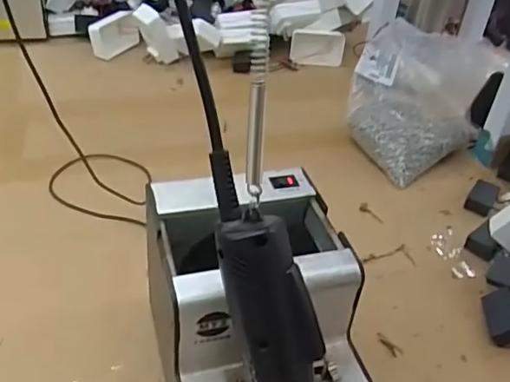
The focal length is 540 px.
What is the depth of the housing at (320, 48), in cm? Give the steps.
Edges: (290, 46), (344, 50)
Real span ≈ 9.2 cm
Span in pixels = sqrt((344 - 290)^2 + (50 - 46)^2) = 54 px
Depth = focal length * real span / span in pixels = 540 * 9.2 / 54 = 92.0 cm
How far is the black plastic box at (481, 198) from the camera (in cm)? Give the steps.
Edges: (490, 182), (474, 213)
Real span ≈ 4.1 cm
Span in pixels = sqrt((490 - 474)^2 + (213 - 182)^2) = 35 px
Depth = focal length * real span / span in pixels = 540 * 4.1 / 35 = 63.3 cm
